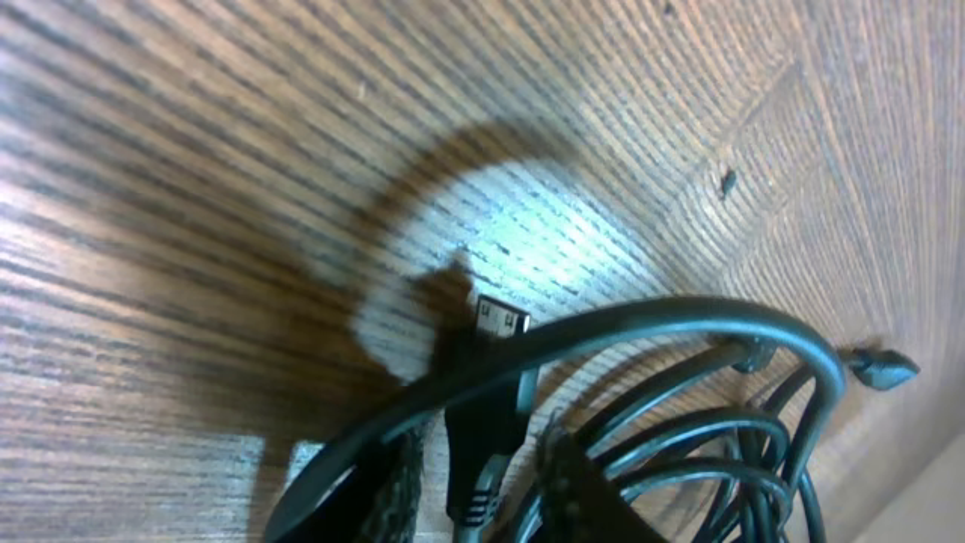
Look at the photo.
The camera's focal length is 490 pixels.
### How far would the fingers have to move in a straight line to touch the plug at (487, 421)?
That's about 1.4 centimetres.

